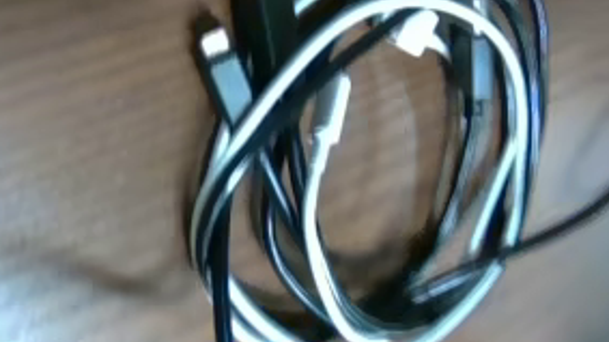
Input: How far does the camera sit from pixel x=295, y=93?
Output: 7.1 inches
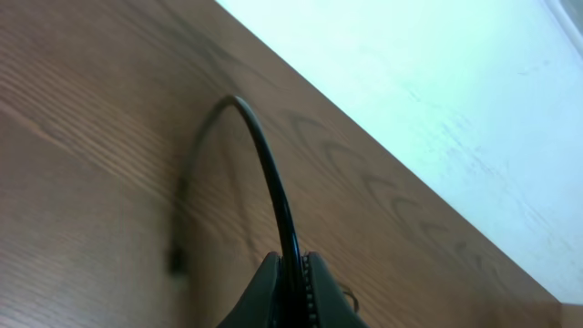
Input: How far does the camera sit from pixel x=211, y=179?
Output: 17.4 inches
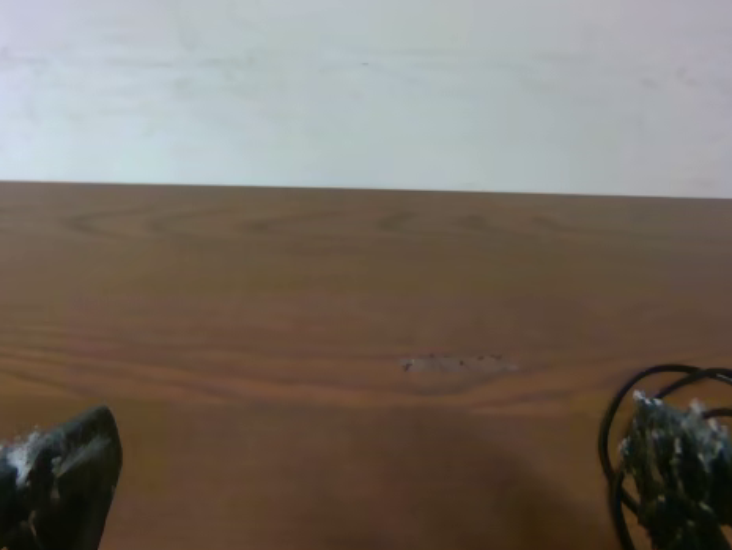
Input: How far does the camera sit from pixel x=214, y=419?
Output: 12.3 inches
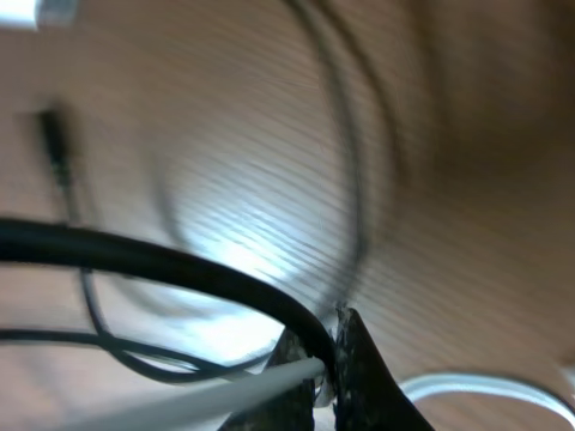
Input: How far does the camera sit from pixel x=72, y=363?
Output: 7.4 inches
